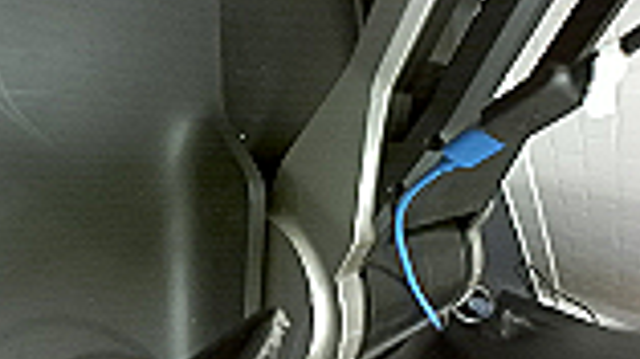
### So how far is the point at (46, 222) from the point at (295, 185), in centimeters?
12.7

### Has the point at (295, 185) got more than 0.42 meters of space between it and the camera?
No

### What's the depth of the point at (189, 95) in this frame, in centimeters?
23.0

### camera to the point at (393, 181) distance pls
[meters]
0.182

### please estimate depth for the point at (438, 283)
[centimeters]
26.0

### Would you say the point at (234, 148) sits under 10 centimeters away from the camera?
No

